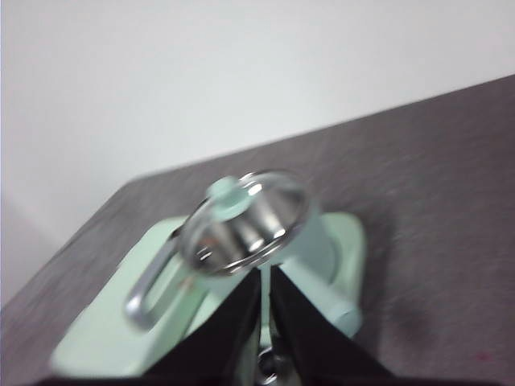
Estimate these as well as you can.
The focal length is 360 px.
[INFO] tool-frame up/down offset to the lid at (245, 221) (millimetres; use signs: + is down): 103
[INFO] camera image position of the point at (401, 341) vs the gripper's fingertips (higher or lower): lower
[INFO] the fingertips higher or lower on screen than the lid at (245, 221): lower
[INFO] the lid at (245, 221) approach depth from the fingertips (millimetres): 257
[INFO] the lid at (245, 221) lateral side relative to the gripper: left
